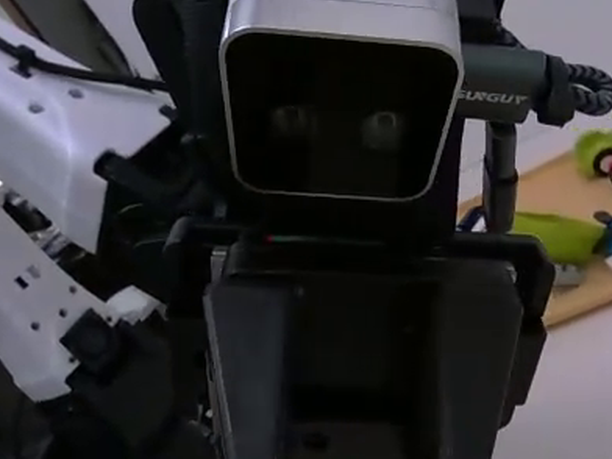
Query: From the camera's point of view, which is nearer: the surface at (234, 233) or the surface at (241, 130)?
Result: surface at (241, 130)
Query: What's the z-distance of the surface at (526, 258) from the camera in inches? Digits only.
Result: 6.3
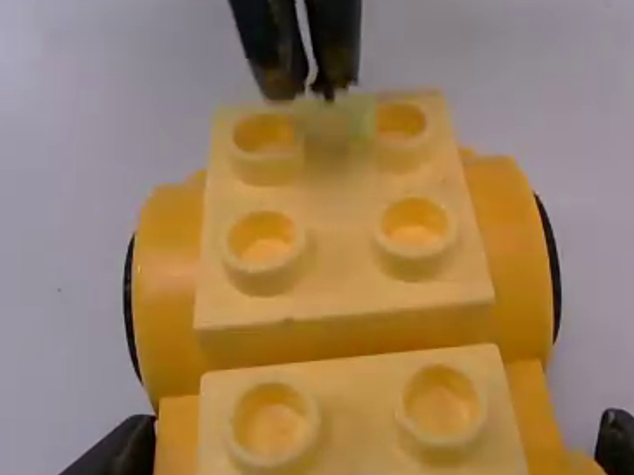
Query: From the camera's point of view, which is nearer: the surface at (387, 31) or the surface at (308, 380)?
Result: surface at (308, 380)
Query: What's the z-distance of the surface at (355, 410) from the camera in inches? Digits only.
Result: 2.9
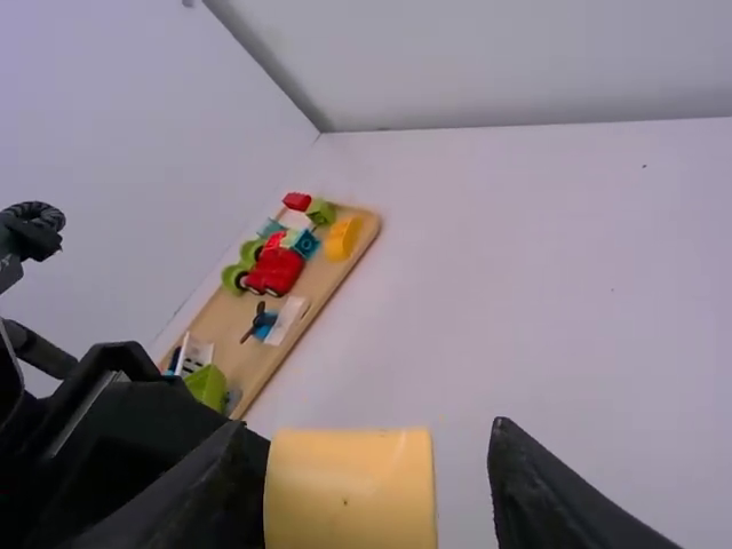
Query: From the camera's point of view, which is nearer: the surface at (320, 297) or the surface at (448, 442)?
Result: surface at (448, 442)
Query: What's the z-distance of the surface at (66, 402) from the camera in inches? Digits only.
Result: 4.7
